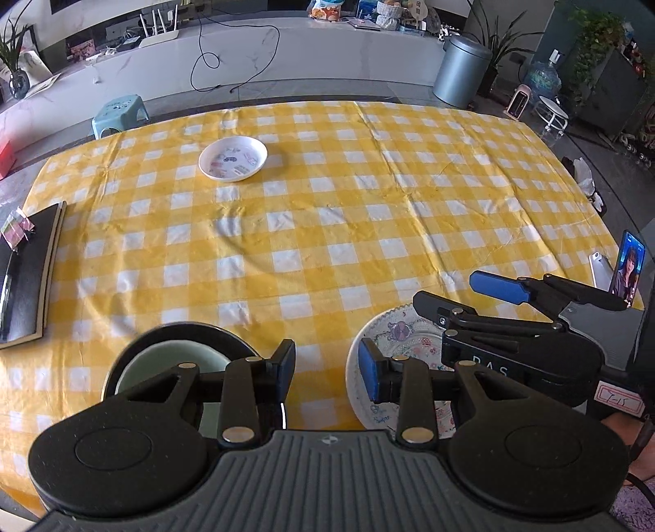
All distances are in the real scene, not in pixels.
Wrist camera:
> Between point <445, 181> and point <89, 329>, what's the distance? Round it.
Estimated: 0.52 m.
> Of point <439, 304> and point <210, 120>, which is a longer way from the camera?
Looks like point <210, 120>.
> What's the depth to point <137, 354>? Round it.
Somewhere near 0.17 m.
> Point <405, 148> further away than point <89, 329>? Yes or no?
Yes
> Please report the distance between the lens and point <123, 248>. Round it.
Close to 0.31 m.
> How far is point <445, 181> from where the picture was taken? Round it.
Looks like 0.43 m.
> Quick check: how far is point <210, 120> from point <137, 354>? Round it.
About 0.43 m.
